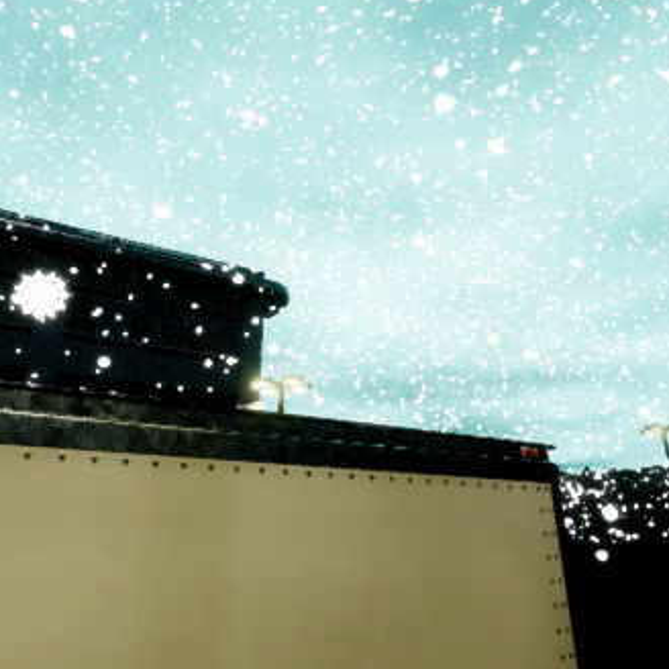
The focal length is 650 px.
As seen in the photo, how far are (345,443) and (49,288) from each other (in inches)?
62.2

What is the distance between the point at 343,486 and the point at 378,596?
1.64ft

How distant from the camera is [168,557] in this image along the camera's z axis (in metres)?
2.61

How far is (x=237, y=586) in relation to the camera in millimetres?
2735

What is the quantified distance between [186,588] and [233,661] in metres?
0.33

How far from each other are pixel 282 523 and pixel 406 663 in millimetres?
865

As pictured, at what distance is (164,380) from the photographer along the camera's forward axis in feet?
82.4

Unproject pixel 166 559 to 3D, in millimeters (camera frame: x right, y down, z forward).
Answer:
(-651, 854, 2599)

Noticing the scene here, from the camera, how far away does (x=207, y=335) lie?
26.8 m

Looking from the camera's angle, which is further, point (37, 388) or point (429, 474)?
point (429, 474)

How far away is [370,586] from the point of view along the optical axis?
3.08m

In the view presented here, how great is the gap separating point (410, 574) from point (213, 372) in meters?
23.8

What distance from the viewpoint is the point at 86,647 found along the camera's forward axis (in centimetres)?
237

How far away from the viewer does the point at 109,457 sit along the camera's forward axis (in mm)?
2572

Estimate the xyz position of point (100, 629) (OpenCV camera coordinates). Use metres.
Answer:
(-0.83, 1.03, 2.41)

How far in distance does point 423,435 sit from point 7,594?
206cm

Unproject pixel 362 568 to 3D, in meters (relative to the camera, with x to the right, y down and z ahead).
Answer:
(0.12, 1.04, 3.09)

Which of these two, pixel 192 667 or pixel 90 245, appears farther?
pixel 90 245

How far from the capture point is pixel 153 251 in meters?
26.3

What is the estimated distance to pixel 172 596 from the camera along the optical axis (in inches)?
102

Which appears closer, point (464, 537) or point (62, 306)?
point (62, 306)

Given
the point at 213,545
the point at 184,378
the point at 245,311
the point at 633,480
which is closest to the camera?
the point at 213,545

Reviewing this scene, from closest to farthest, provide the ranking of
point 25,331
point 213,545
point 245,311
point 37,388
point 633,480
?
1. point 37,388
2. point 213,545
3. point 25,331
4. point 245,311
5. point 633,480
